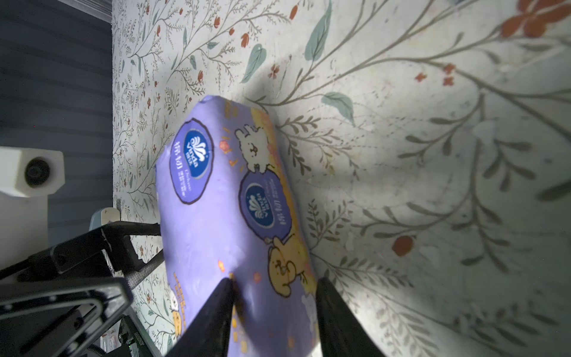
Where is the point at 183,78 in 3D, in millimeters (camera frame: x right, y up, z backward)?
(-117, 114, -252)

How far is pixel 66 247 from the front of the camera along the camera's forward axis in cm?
15.7

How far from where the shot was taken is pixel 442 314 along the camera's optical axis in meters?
0.09

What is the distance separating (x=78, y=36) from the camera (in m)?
0.54

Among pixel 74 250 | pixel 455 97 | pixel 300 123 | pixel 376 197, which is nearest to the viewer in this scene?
pixel 455 97

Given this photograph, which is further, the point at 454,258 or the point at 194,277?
the point at 194,277

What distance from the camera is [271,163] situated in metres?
0.12

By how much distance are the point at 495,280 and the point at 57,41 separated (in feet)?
2.81

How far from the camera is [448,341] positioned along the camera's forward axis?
0.09 m

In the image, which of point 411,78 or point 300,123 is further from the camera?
point 300,123

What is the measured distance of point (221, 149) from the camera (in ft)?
0.35

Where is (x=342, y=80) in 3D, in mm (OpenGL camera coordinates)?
(38, 52, -117)

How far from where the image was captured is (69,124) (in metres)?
0.53

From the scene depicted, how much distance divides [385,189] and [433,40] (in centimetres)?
6.6

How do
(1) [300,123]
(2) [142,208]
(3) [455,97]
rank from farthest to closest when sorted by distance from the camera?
1. (2) [142,208]
2. (1) [300,123]
3. (3) [455,97]

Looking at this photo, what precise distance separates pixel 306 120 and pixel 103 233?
21.2cm

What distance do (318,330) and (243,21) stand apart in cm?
21.6

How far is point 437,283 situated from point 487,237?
27 millimetres

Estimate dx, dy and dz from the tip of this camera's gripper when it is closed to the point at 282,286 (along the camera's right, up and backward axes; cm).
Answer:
(0.2, 0.0, -0.2)

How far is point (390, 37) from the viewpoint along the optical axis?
10.0cm

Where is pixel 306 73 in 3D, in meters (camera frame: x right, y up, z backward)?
(0.020, 0.063, -0.134)

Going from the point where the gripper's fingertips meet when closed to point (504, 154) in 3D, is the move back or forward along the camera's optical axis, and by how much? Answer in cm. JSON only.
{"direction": "back", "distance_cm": 2.0}

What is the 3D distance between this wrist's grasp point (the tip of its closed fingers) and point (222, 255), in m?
0.03

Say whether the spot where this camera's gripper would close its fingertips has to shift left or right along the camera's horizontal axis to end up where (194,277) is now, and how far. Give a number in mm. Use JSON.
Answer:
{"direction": "left", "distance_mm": 46}

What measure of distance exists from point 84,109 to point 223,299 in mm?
722

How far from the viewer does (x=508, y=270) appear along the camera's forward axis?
0.07 meters

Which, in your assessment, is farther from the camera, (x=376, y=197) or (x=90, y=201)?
(x=90, y=201)
